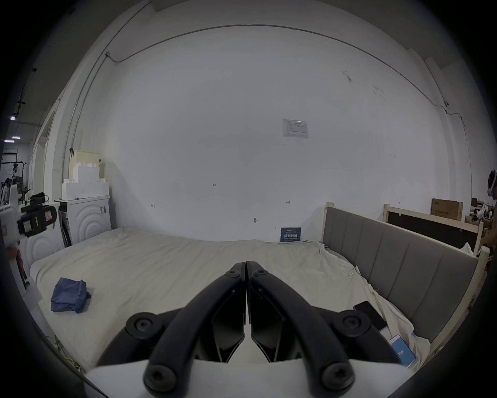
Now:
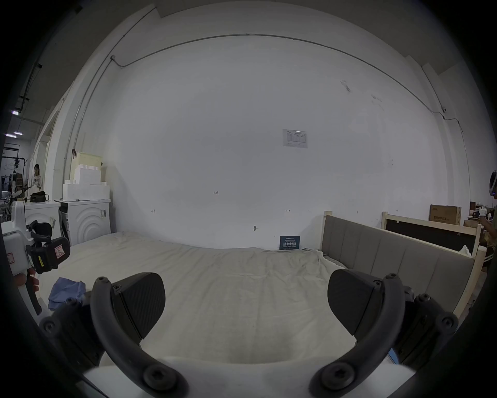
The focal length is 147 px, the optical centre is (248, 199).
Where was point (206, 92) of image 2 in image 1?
[203, 84]
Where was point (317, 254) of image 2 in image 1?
[318, 247]
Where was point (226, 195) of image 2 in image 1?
[225, 187]
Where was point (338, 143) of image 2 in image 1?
[339, 134]
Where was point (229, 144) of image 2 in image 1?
[227, 136]
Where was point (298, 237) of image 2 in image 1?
[299, 229]
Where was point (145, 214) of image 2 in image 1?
[145, 209]
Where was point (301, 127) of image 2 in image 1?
[301, 117]
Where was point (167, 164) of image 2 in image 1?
[165, 158]
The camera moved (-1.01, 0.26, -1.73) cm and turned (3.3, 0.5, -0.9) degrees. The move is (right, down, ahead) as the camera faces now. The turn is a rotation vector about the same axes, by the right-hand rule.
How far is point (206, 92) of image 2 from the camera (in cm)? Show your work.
Match in image 1: (203, 84)
Lens distortion: too large to triangulate
Depth by eye ≈ 119.6 cm
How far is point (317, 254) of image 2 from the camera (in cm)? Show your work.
Match in image 1: (318, 247)
Lens distortion: too large to triangulate
Depth by eye ≈ 97.0 cm
